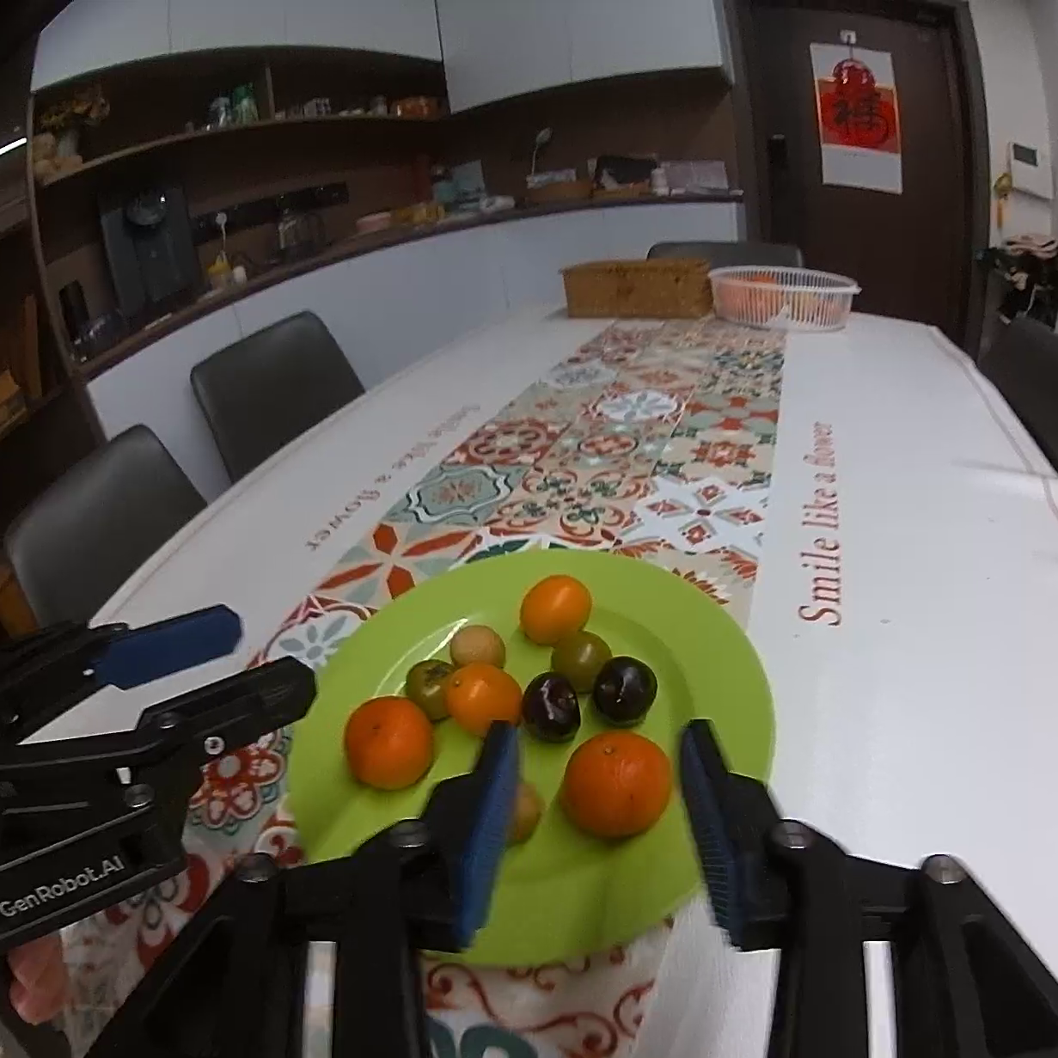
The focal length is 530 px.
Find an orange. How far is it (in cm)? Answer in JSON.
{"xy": [617, 781], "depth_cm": 17.4}
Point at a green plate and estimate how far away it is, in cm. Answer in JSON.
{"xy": [574, 894], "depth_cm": 16.4}
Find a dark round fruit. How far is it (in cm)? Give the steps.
Location: (626, 684)
Edges: (607, 721), (640, 661)
Apparent size = sqrt((640 - 607)**2 + (721 - 661)**2) = 68 px
Actual size ~ 2.9 cm
Depth = focal length * actual size / apparent size = 530 * 2.9 / 68 = 22.6 cm
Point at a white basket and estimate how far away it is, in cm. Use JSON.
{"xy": [755, 296], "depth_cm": 72.6}
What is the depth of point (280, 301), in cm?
93.4
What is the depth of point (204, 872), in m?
0.179
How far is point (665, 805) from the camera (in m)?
0.180
